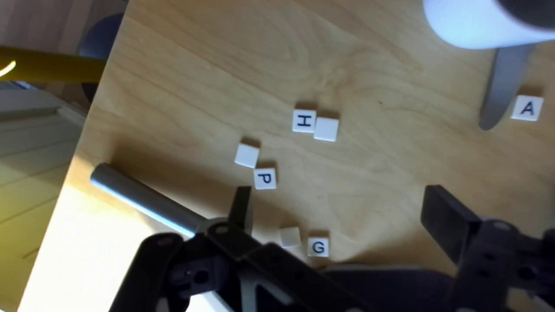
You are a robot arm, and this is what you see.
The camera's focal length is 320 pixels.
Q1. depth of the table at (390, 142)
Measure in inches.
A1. About 10.5 inches from the camera.

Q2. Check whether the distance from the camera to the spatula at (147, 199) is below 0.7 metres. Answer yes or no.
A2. Yes.

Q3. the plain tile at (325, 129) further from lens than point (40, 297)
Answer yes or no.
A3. No.

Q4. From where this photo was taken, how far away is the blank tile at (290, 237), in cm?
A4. Close to 29.3 centimetres.

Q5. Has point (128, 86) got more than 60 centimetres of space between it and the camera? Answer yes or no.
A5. No.

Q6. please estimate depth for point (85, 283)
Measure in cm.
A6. The depth is 32.5 centimetres.

